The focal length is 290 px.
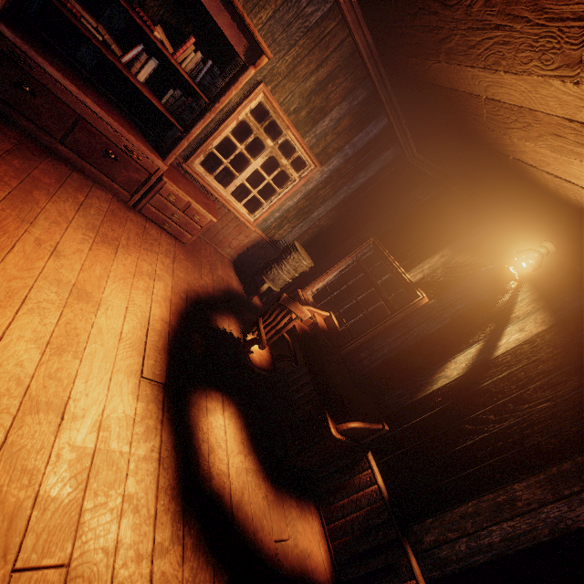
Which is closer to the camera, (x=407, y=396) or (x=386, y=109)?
(x=407, y=396)

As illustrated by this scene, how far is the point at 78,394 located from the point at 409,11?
4.60 m

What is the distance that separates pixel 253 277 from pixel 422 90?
389cm

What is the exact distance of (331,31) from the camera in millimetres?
3920

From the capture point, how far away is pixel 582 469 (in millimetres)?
2408

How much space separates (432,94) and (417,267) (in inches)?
86.1

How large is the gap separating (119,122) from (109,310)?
2.41 metres

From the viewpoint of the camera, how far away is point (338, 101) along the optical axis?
14.8 feet

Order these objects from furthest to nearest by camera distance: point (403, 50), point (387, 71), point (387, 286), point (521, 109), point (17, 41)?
point (387, 286) > point (387, 71) > point (403, 50) > point (17, 41) > point (521, 109)

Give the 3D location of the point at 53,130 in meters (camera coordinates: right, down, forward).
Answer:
(-2.78, -1.87, 3.40)

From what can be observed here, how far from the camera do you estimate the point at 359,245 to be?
518 centimetres

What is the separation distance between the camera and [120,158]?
3.74 m

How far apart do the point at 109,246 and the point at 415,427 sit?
4.01 metres

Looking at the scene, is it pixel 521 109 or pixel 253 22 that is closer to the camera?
pixel 521 109

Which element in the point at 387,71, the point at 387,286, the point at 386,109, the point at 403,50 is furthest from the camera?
the point at 387,286

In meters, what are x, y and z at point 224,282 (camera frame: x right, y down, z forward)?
(-1.17, -0.17, 5.09)

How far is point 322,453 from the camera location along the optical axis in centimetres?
333

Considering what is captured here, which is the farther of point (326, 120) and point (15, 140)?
point (326, 120)

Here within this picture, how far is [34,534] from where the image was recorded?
1.53 meters

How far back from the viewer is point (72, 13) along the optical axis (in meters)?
3.05

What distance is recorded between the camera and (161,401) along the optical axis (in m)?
2.62

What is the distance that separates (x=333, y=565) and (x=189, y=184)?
17.0ft

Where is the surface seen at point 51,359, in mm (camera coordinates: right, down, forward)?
(-1734, 484, 2105)
